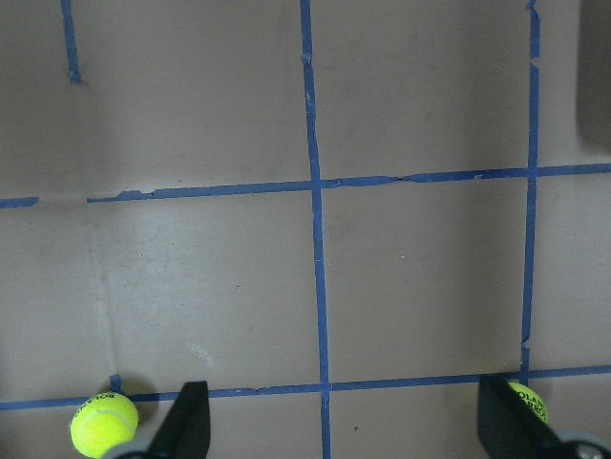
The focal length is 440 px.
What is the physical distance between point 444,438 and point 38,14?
652 millimetres

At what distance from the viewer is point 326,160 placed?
0.476 meters

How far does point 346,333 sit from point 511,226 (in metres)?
0.222

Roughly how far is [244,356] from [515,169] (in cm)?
36.9

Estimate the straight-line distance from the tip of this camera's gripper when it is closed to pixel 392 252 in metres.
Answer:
0.347

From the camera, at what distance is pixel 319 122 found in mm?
470

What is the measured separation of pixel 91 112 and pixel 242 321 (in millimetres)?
278

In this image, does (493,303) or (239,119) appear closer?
(239,119)

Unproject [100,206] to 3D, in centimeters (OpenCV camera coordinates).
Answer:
(-22.9, -2.2, 48.0)

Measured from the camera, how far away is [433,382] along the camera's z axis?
52.3 centimetres

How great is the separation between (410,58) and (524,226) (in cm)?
22.3

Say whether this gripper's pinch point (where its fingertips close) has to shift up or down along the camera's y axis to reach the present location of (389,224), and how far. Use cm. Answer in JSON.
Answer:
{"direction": "up", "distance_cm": 6.3}

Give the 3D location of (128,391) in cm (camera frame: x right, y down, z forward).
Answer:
(-21.5, 19.3, 51.7)

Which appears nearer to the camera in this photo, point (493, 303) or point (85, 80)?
point (85, 80)

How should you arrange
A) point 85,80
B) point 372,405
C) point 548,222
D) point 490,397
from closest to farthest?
1. point 490,397
2. point 85,80
3. point 548,222
4. point 372,405

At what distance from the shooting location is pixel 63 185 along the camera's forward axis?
0.475 m

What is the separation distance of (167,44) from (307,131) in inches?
6.63

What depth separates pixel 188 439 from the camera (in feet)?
0.398

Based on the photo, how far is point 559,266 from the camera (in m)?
0.502

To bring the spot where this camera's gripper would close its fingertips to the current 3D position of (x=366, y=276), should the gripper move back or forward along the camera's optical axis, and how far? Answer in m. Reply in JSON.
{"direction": "forward", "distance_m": 0.340}

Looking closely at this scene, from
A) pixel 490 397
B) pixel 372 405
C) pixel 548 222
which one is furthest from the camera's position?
pixel 372 405

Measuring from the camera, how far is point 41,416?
20.50 inches

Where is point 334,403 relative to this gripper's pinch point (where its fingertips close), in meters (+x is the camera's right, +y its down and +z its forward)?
(0.017, 0.150, 0.366)

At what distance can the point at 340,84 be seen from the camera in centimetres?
46.3

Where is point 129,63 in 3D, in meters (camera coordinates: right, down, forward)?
(-0.188, -0.168, 0.455)

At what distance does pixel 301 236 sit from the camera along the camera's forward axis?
0.490m
